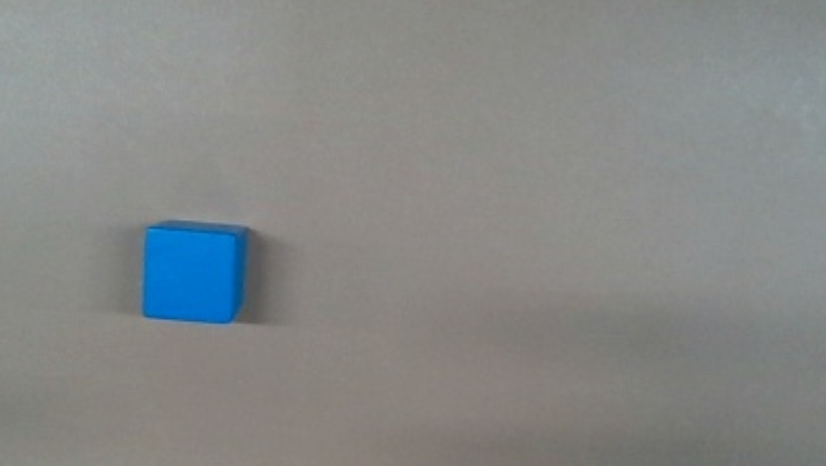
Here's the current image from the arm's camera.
the blue block at pixel (194, 275) - width (centimetres):
5.3
